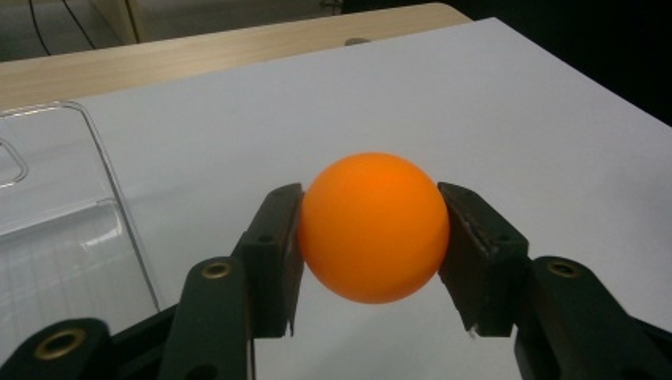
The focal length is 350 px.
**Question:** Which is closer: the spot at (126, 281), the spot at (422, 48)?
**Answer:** the spot at (126, 281)

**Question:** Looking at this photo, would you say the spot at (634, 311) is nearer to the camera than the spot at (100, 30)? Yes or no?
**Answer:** yes

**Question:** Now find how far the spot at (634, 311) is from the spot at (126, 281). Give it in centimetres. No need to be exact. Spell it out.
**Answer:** thirty-four centimetres

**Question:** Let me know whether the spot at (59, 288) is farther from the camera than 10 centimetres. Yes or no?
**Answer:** yes

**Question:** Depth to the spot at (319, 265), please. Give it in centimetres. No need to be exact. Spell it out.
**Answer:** eight centimetres

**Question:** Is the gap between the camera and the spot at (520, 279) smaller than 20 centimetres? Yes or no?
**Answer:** yes

